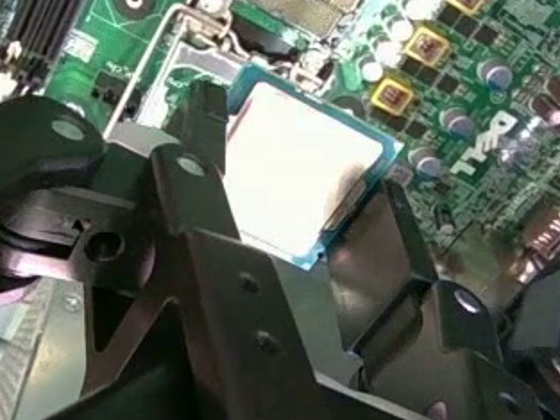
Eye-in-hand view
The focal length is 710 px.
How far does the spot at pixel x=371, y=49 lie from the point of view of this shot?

about 21.7 cm

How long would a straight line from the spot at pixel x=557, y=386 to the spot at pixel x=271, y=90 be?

about 7.5 cm

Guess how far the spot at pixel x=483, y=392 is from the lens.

about 9.6 cm

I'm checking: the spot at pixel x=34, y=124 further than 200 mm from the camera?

no

